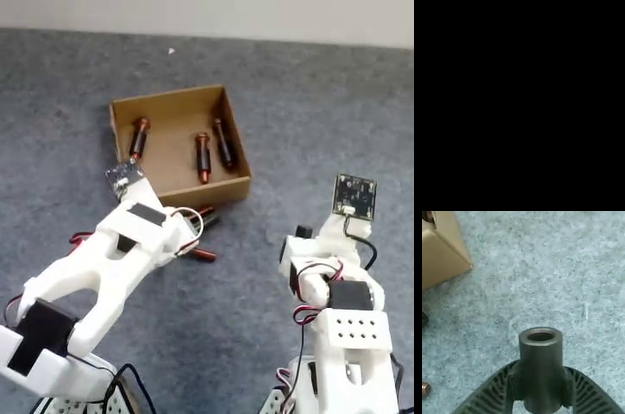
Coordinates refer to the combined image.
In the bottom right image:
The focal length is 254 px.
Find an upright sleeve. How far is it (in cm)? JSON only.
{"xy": [540, 352], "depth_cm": 10.2}
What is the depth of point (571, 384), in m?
0.11
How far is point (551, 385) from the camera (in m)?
0.11
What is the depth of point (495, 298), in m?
0.19
